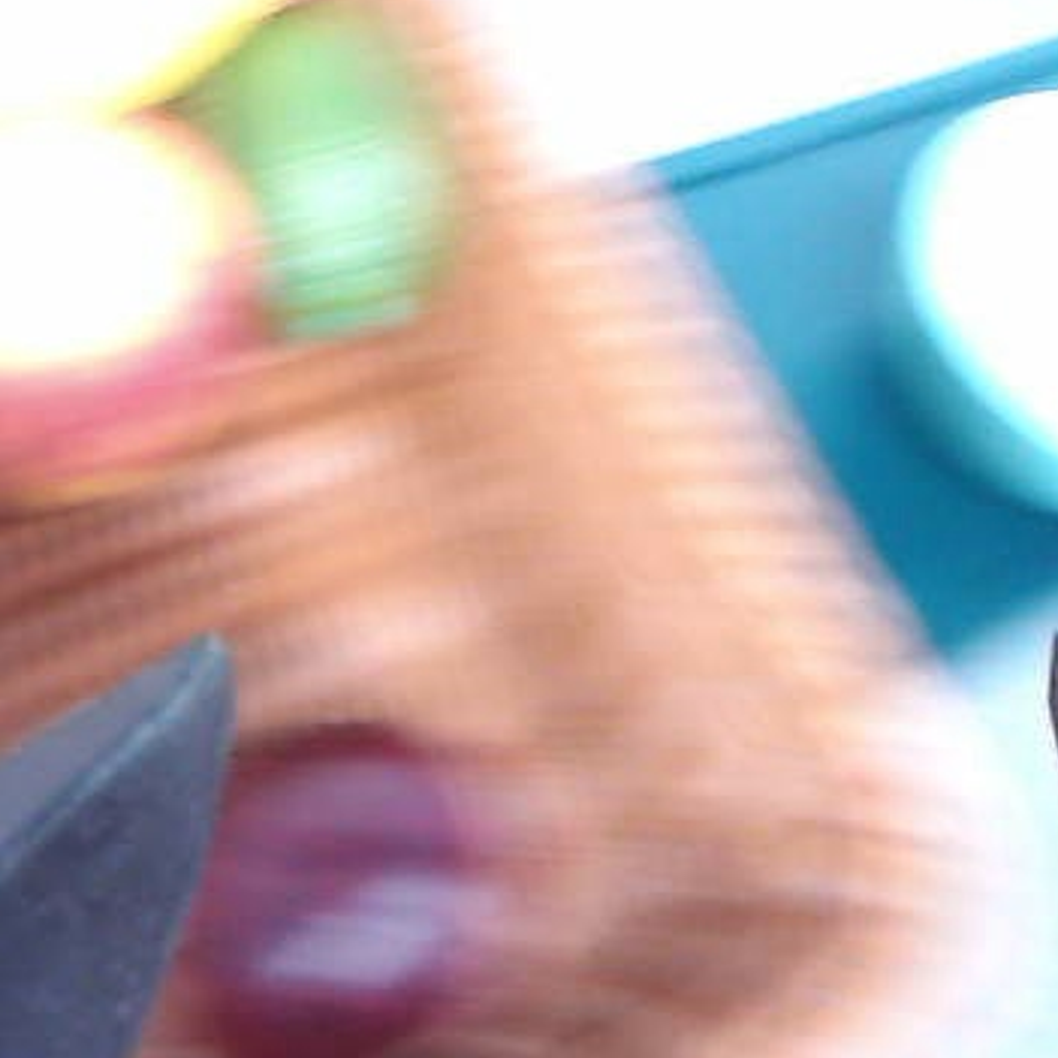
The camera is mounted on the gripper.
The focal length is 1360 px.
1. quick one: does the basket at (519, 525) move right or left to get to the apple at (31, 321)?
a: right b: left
b
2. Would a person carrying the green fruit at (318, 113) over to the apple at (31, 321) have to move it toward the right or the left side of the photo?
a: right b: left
b
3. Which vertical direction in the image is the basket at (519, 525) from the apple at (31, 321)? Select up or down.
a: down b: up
a
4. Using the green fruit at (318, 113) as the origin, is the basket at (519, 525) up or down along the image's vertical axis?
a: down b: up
a
